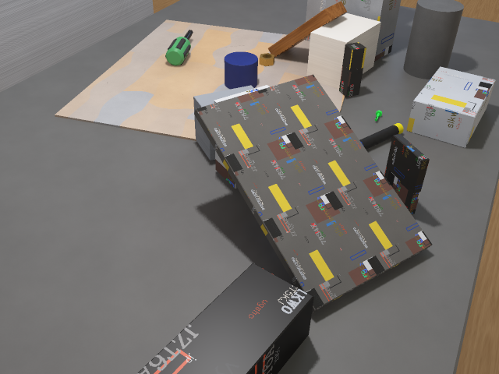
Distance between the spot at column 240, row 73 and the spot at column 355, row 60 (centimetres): 13.7
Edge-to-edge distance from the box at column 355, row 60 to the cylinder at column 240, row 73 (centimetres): 10.3
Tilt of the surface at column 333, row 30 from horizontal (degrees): 0
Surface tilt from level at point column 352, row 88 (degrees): 90
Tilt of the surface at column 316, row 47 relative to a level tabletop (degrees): 90
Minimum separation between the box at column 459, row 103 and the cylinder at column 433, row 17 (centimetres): 4.5
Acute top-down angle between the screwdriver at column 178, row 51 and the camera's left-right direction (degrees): 82
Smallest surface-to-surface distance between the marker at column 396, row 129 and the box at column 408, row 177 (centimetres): 5.7
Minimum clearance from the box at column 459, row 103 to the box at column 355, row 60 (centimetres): 7.7
